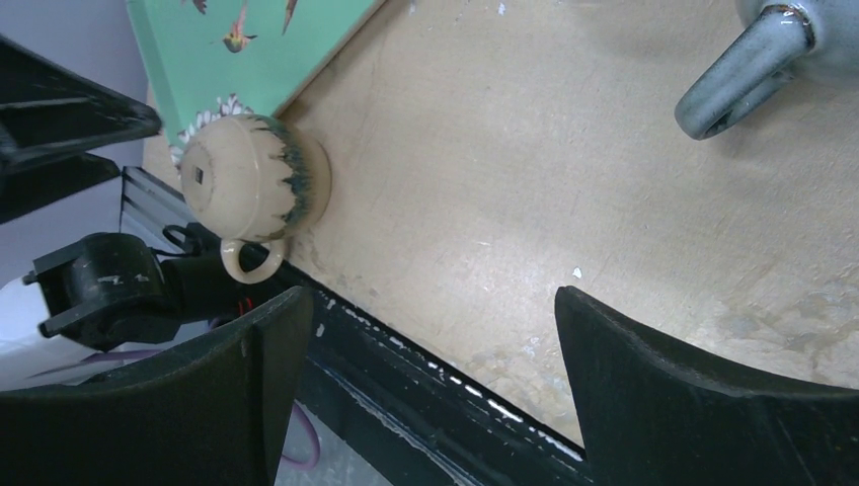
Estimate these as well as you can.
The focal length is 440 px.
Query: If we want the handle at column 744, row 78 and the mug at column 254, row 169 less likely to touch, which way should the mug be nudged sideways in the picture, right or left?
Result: left
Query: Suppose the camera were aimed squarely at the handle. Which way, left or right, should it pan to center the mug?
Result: left
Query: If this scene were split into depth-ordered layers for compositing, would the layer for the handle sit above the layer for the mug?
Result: yes
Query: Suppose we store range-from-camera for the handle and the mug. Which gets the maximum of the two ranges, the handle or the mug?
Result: the mug
